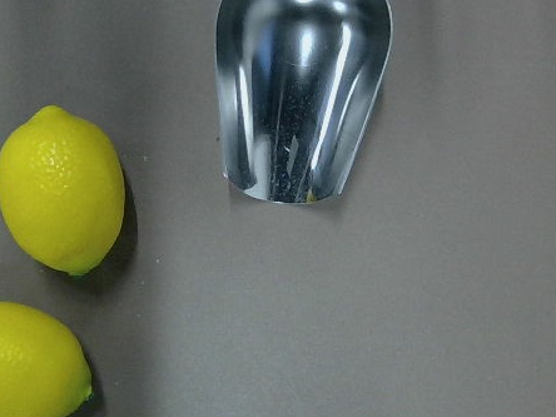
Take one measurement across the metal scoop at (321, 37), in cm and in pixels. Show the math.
Actual size ≈ 9.6 cm
Opposite edges: (217, 37), (390, 37)
Apparent size = 390 - 217 = 173 px
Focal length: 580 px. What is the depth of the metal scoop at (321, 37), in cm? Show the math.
Depth = focal length * actual size / apparent size = 580 * 9.6 / 173 = 32.2 cm
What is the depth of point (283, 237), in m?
0.36
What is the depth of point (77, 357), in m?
0.33
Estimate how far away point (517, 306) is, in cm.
36.9
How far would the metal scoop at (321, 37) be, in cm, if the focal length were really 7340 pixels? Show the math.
Depth = focal length * actual size / apparent size = 7340 * 9.6 / 173 = 407.3 cm
